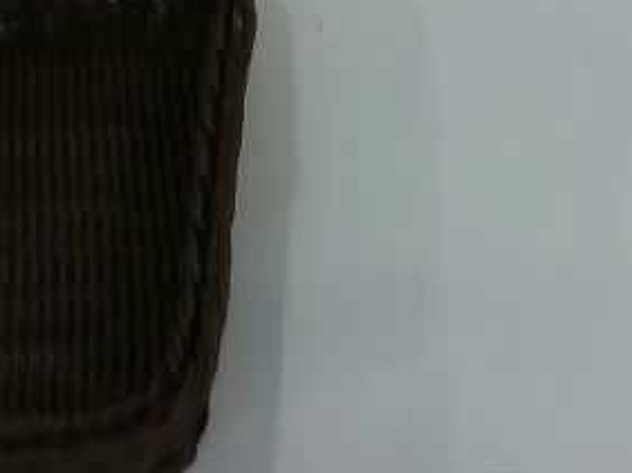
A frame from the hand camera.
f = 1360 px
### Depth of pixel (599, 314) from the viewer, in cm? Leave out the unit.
54.8

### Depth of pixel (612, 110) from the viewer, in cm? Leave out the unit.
60.7

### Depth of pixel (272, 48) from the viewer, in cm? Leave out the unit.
64.0

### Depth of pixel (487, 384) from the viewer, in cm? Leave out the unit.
53.4

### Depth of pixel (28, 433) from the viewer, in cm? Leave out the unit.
42.7

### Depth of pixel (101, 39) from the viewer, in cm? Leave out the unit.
65.1

